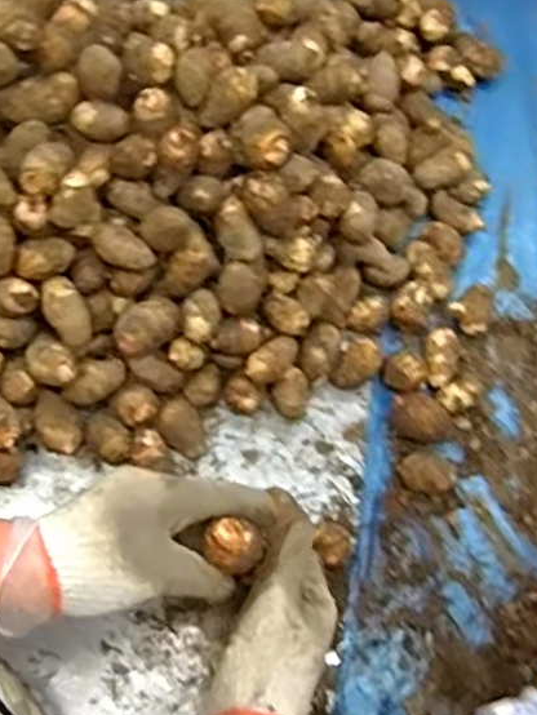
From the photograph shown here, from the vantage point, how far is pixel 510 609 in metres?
0.62

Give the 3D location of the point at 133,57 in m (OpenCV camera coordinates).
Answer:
(-0.109, -0.242, 0.593)

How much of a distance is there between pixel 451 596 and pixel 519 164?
17.30 inches

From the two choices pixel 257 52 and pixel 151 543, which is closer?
pixel 151 543

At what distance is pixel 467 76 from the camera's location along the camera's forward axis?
79.0cm

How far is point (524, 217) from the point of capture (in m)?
0.76

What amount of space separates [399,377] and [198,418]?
180 mm

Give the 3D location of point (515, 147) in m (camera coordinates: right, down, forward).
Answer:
(0.259, -0.221, 0.793)

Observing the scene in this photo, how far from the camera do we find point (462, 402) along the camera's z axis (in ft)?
2.15

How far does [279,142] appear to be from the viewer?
594 mm

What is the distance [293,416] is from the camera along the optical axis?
26.52 inches

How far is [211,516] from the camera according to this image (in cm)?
46.4

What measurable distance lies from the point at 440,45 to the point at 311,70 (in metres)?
0.19

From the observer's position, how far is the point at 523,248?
0.75 m

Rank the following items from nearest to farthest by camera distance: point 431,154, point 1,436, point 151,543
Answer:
point 151,543 → point 1,436 → point 431,154

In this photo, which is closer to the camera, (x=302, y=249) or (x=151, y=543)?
(x=151, y=543)

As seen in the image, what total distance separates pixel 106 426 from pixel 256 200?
0.22 metres

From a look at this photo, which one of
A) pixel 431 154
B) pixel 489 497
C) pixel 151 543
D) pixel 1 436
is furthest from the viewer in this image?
pixel 431 154

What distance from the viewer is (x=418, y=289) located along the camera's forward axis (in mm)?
684

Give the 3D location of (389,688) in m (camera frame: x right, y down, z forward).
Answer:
(0.093, 0.257, 0.606)

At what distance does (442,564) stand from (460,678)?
85 millimetres

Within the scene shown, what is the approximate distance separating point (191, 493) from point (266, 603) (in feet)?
0.26
